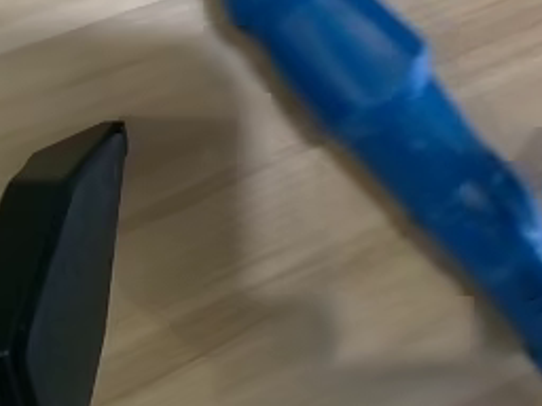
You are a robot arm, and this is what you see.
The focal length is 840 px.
**Question:** How do the surface at (73, 373) and the surface at (253, 396) compare, which is closer to the camera?
**Answer:** The surface at (73, 373)

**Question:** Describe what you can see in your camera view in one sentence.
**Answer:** A blurry, shiny blue elongated object runs diagonally across the upper right of a light wood-grain surface, with a black gripper finger at the left edge.

**Question:** What's the distance between the surface at (272, 220) and the surface at (278, 237)?
**Answer:** 0.3 cm

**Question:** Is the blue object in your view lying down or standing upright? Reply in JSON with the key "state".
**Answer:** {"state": "lying down"}

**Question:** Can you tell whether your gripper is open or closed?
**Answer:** Unclear, only one finger is visible

**Question:** dist the surface at (73, 373) to the point located at (411, 140)?
**Answer:** 6.1 cm

